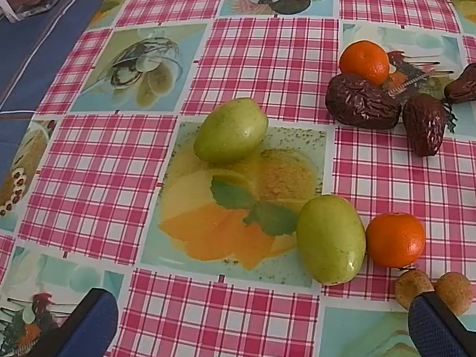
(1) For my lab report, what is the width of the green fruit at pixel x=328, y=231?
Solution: About 3.8 centimetres.
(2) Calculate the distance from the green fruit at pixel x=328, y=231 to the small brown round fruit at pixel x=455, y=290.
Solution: About 8.5 centimetres.
